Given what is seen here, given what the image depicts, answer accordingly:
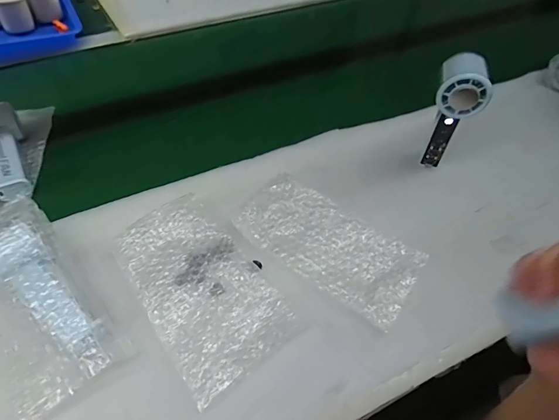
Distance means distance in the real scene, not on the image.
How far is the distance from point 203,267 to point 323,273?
133 mm

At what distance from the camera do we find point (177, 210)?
43.4 centimetres

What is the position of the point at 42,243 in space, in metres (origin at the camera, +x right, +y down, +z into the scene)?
(-0.237, 0.034, 0.372)

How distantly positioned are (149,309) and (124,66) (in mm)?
508

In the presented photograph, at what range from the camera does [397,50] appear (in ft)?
3.458

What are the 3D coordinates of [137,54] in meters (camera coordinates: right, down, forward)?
(-0.262, -0.287, 0.689)

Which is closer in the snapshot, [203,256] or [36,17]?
[203,256]

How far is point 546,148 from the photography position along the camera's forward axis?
65.7 centimetres

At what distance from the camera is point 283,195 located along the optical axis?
1.539 ft

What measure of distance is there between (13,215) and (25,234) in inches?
1.16

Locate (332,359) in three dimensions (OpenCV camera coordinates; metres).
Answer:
(0.051, 0.145, 0.360)

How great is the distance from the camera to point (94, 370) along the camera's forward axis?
316 mm

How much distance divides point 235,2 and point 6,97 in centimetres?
60.1

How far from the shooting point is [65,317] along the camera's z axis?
0.331 meters

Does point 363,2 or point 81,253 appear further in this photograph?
point 363,2

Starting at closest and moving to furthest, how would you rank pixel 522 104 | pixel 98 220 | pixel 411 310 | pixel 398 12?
pixel 411 310
pixel 98 220
pixel 522 104
pixel 398 12

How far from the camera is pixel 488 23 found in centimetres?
82.8

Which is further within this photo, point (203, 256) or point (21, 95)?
point (21, 95)

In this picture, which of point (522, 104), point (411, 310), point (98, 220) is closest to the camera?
point (411, 310)

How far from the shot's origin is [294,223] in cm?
45.4

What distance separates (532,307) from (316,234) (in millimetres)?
246

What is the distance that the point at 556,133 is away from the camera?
627 millimetres

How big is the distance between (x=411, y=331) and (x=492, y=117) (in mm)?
523
